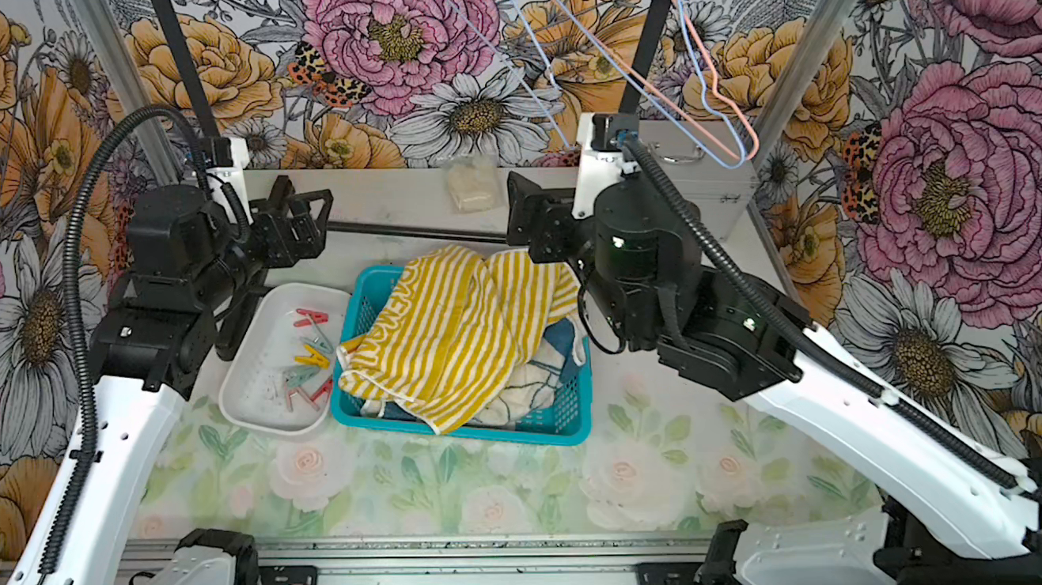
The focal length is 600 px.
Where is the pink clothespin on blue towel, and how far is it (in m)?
(299, 390), 0.921 m
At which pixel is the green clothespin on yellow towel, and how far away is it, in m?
(293, 377), 0.927 m
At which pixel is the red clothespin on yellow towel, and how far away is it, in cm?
(320, 395), 91.9 cm
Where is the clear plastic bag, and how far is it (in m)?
(472, 180), 1.230 m
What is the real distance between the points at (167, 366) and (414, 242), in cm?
68.0
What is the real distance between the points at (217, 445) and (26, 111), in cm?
54.4
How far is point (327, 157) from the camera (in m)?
1.253
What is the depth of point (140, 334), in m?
0.480
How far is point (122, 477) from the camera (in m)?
0.427
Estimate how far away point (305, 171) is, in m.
1.258
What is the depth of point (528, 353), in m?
0.839
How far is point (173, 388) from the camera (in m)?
0.476
